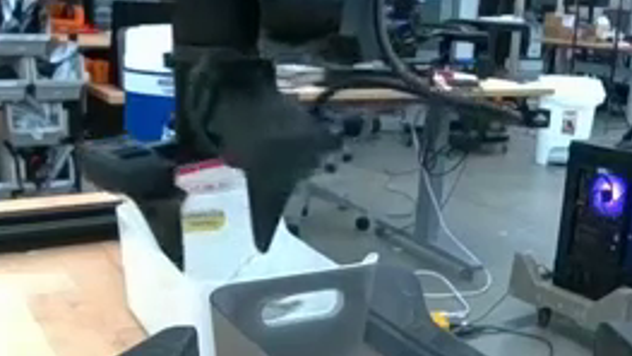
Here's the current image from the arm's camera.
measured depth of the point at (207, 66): 46.8 centimetres
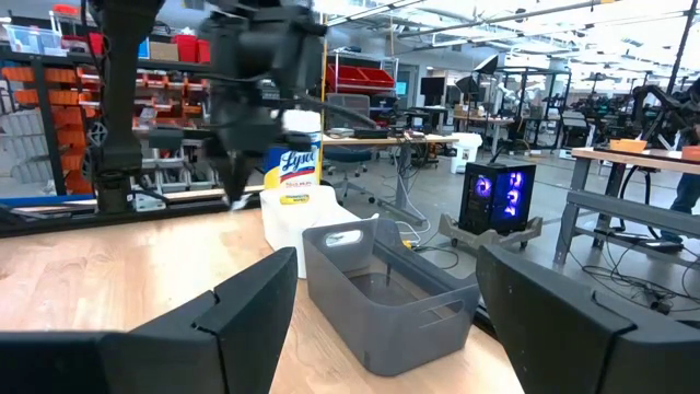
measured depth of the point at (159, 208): 68.2 centimetres
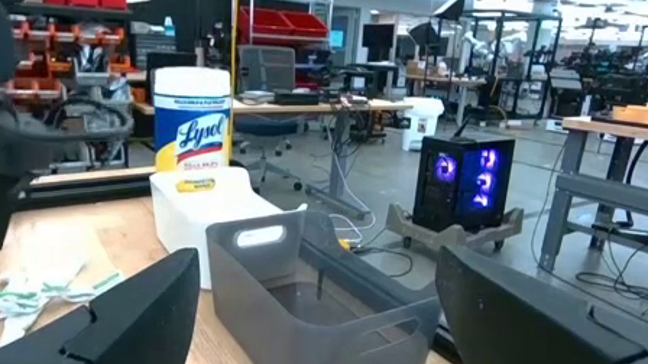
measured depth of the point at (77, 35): 203.9 centimetres
